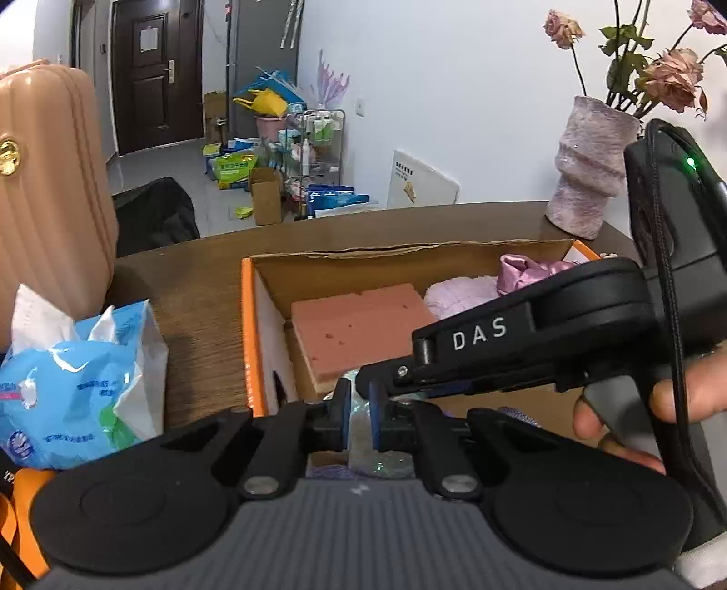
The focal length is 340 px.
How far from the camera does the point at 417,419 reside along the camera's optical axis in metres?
0.093

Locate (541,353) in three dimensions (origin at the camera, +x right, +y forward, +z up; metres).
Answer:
(0.053, 0.090, -0.015)

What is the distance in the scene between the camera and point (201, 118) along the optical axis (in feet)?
11.212

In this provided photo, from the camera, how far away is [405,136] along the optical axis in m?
1.264

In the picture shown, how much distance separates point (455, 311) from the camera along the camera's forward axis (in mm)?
250

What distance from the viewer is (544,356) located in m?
0.092

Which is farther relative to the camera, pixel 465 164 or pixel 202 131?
pixel 202 131

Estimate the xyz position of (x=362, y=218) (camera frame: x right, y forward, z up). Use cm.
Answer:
(0.1, 43.1, 10.9)

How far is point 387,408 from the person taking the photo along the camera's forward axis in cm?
10.8

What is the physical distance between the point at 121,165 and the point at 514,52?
389.5cm

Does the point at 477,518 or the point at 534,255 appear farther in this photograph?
the point at 534,255

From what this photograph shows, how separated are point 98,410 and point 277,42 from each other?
110.67 inches

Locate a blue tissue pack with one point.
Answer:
(73, 386)

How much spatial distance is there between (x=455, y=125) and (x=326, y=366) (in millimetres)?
1070

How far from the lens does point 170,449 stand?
6.9cm

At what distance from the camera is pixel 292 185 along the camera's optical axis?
1895 millimetres

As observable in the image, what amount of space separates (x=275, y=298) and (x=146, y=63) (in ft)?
14.492

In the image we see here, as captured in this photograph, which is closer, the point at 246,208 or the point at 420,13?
the point at 420,13
